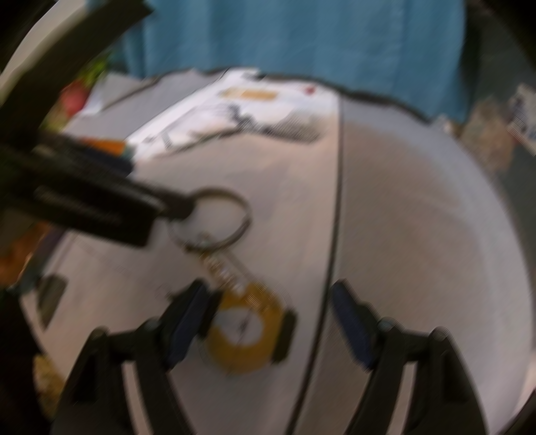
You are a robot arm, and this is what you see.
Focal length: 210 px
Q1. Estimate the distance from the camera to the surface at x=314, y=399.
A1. ~3.3 inches

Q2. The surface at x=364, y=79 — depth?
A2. ~12.6 inches

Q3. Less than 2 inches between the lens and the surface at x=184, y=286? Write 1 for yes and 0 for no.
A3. 0

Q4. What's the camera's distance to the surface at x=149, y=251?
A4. ~5.5 inches

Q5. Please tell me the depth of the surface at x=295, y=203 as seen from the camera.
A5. ~6.8 inches

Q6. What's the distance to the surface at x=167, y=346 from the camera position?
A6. ~2.4 inches

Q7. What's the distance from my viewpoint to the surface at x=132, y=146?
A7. ~9.5 inches

